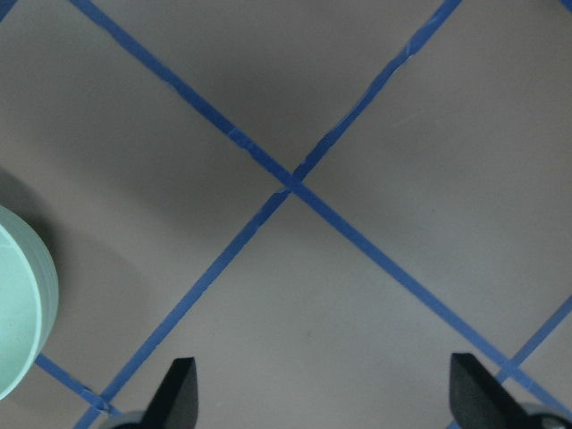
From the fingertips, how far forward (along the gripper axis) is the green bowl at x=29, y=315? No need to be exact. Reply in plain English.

139 mm forward.

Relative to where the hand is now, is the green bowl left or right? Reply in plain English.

Left for the green bowl.

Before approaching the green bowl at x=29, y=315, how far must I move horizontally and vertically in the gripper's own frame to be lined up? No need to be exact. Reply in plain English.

Move 204 mm left and 31 mm down.

